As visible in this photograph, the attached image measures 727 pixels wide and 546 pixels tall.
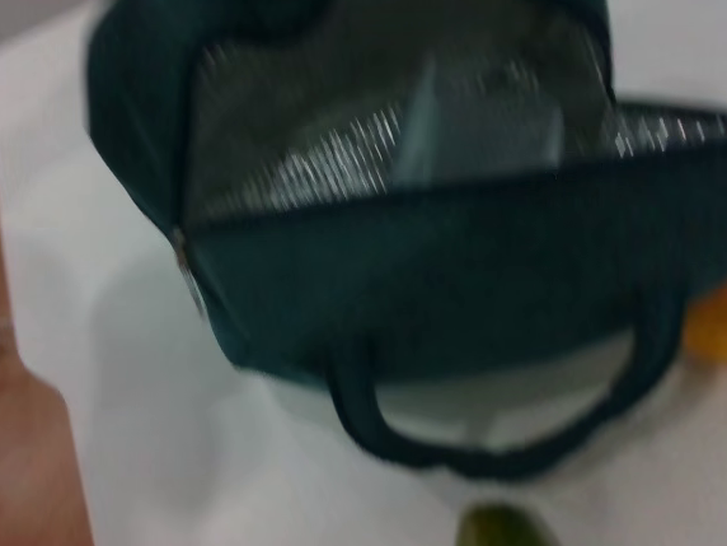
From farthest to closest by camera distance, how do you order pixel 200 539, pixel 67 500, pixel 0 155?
pixel 67 500 → pixel 0 155 → pixel 200 539

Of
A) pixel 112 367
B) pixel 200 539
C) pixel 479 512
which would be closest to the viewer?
pixel 479 512

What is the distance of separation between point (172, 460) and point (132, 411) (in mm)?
42

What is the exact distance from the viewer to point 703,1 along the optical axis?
479 millimetres

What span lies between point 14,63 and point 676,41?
0.528 m

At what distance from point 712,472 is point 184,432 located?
0.263 metres

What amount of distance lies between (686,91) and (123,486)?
15.10 inches

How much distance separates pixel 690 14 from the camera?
476 mm

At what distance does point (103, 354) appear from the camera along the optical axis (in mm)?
465

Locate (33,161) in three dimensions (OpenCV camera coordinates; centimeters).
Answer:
(-24.9, -8.5, 58.9)

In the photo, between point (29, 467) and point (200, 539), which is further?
point (29, 467)

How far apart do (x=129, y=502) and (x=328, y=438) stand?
0.111 meters

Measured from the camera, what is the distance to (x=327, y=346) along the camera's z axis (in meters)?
0.281

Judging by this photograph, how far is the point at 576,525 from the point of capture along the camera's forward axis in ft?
1.109

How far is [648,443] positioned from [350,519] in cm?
14.3

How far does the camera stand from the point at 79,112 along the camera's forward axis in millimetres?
610

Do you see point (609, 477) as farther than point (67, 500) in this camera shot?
No

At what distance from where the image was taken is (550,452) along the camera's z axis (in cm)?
32.5

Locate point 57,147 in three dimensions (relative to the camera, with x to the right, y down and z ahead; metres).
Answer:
(-0.232, -0.096, 0.592)

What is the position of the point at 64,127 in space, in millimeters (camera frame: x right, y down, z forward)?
(-232, -113, 604)

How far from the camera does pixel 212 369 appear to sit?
440mm

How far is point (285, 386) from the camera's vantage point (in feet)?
1.383

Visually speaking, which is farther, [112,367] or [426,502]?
[112,367]
